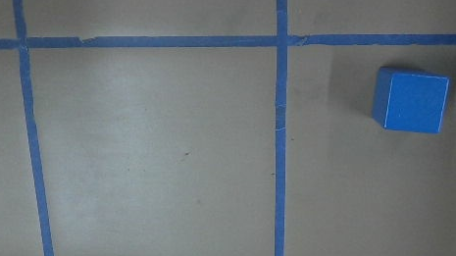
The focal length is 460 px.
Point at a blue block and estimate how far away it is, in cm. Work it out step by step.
Pixel: (410, 96)
Edge pixels: (375, 96), (444, 105)
Size in pixels = sqrt((444 - 375)^2 + (105 - 96)^2) = 70 px
Physical size ≈ 6.1 cm
Depth = focal length * physical size / size in pixels = 460 * 6.1 / 70 = 40.1 cm
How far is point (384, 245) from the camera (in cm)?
47.8
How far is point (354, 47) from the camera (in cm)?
42.7
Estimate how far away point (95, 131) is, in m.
0.453
